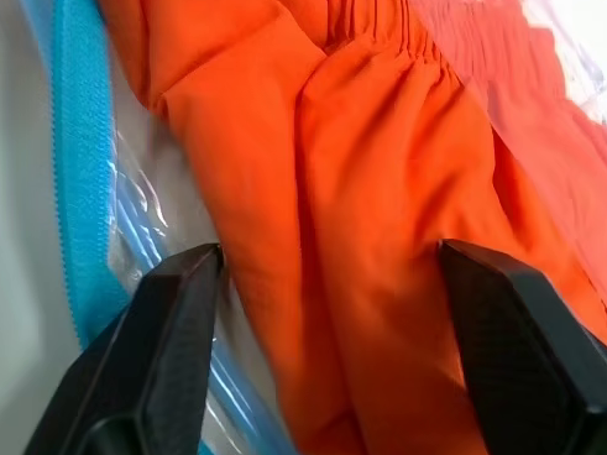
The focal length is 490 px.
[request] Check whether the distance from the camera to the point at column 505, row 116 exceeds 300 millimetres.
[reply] No
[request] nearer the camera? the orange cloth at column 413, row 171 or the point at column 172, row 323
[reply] The point at column 172, row 323
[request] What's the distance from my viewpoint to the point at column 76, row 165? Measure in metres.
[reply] Roughly 0.090 metres
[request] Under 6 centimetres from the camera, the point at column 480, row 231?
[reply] No
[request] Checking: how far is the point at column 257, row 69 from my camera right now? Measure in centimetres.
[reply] Roughly 10.6 centimetres
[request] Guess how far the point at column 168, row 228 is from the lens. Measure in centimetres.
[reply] Roughly 9.9 centimetres
